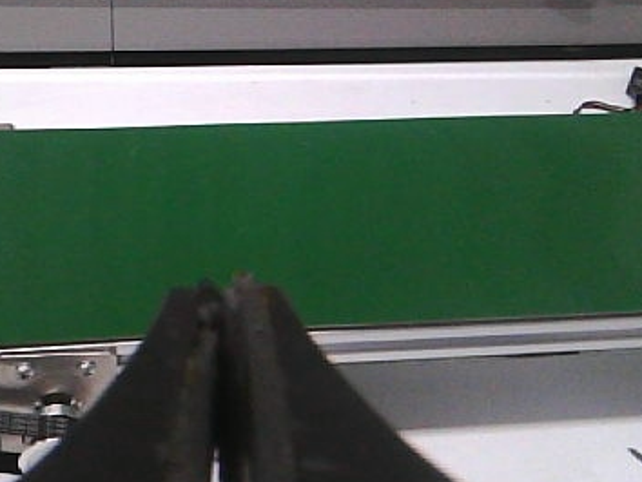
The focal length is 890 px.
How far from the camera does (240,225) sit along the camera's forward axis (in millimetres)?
424

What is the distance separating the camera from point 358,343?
388 mm

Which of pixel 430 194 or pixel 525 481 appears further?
pixel 430 194

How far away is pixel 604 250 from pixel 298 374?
14.73 inches

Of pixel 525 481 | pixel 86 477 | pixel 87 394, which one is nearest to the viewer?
pixel 86 477

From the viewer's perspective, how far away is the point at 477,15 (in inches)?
26.76

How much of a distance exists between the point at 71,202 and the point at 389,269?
154 millimetres

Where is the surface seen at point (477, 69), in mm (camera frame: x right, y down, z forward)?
(120, -132, 691)

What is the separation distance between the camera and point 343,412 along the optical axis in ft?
0.277

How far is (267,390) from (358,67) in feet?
1.990

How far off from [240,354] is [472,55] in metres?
0.637

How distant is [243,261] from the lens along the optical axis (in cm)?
40.7

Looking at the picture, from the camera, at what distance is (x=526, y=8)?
2.245 ft

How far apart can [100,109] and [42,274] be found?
0.239 m

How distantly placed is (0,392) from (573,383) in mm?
279

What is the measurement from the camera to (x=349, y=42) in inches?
26.61

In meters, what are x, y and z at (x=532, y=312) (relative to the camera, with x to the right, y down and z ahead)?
(0.090, 0.030, 0.405)

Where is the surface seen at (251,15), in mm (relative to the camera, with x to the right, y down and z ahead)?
(-50, -166, 641)

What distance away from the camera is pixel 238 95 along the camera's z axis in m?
0.630

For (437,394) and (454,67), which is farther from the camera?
(454,67)

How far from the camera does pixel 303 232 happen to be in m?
0.426

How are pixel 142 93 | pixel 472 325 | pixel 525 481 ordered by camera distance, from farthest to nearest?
pixel 142 93 > pixel 525 481 > pixel 472 325

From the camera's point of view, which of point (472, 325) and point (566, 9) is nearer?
point (472, 325)
